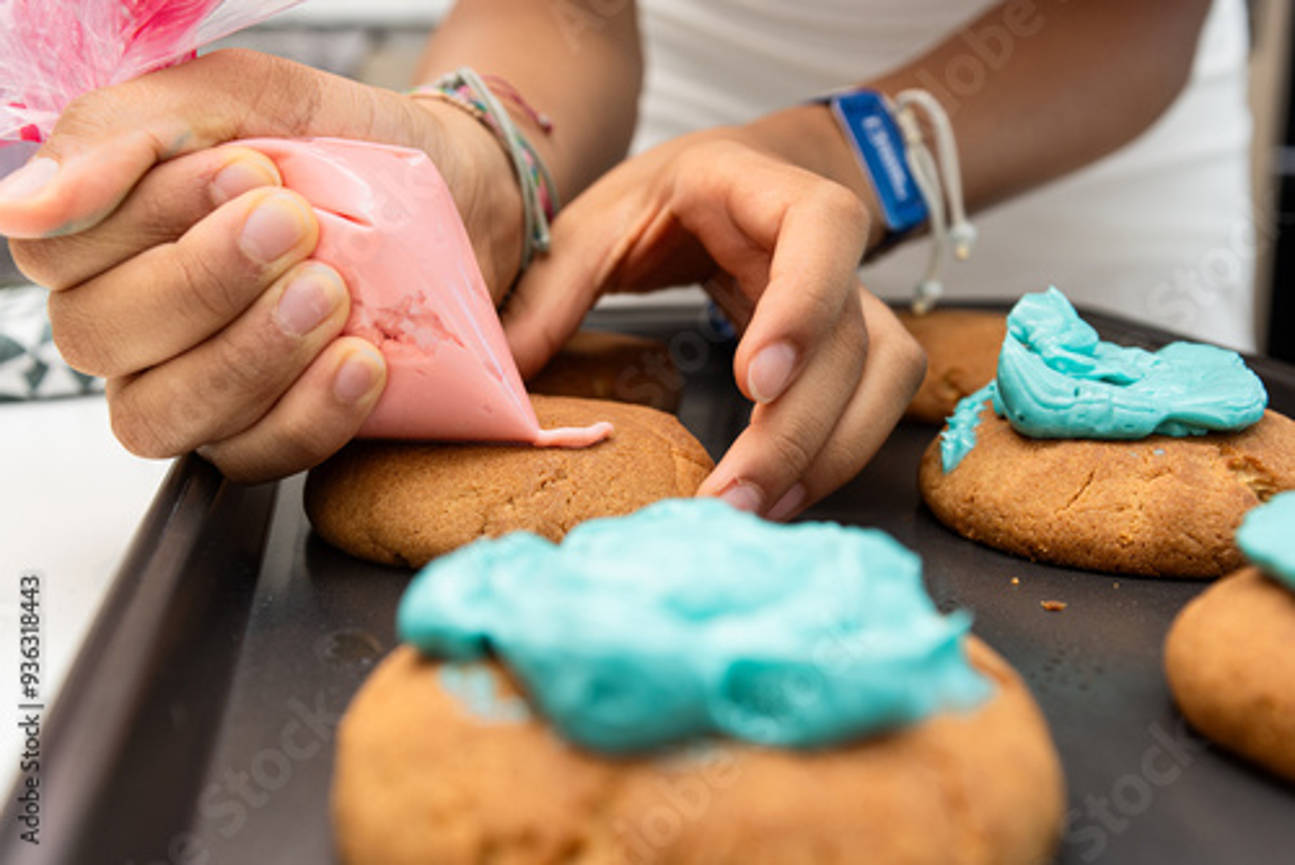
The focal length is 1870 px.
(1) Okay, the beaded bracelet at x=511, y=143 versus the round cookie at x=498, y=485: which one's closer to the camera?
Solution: The round cookie
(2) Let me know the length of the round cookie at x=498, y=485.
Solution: 7.3cm
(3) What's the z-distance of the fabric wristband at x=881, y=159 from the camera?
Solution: 43.1cm
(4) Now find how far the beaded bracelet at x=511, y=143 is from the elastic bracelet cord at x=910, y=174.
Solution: 9.9cm
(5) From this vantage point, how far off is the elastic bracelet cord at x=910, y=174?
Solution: 43.3cm
